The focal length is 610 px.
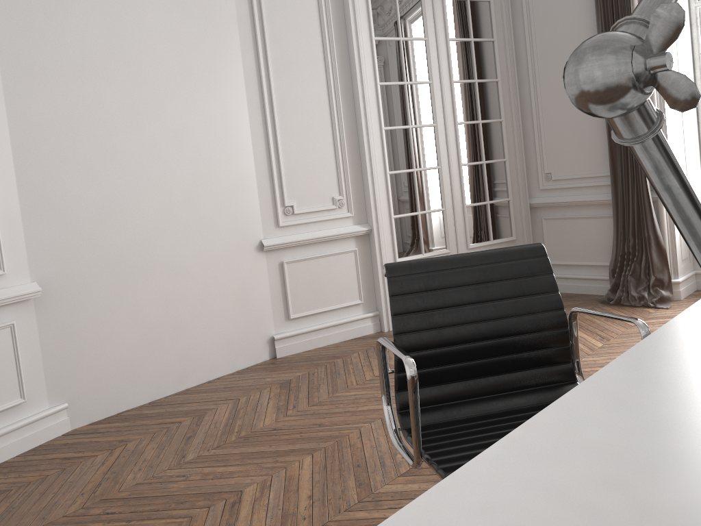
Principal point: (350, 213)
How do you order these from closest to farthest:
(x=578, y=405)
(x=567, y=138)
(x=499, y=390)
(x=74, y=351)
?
1. (x=578, y=405)
2. (x=499, y=390)
3. (x=74, y=351)
4. (x=567, y=138)

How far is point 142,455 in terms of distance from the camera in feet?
9.20

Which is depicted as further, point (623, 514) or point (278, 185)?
point (278, 185)

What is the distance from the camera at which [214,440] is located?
2.88 meters

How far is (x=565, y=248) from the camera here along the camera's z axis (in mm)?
5093

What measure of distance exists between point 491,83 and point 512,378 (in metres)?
3.76

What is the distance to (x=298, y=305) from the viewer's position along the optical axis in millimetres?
4237

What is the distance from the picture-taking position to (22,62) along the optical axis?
311 centimetres

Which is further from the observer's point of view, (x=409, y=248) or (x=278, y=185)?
(x=409, y=248)

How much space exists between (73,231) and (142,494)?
148 centimetres

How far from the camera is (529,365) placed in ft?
5.50

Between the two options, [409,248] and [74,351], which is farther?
[409,248]

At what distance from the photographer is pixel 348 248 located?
14.6 feet

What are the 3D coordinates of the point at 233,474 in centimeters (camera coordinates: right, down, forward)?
(-49, 108, 251)

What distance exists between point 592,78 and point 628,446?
2.58ft

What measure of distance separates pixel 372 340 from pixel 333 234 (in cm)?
81

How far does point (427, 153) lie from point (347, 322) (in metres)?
1.44

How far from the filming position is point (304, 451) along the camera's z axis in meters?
2.66

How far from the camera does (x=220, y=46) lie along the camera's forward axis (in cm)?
394

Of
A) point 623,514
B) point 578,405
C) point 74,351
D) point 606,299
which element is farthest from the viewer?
point 606,299

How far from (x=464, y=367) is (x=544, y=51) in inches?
159

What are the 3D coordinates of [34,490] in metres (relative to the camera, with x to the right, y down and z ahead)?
(-1.34, 1.17, 2.57)

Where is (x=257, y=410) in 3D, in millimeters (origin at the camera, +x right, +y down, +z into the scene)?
(-495, 1042, 3205)
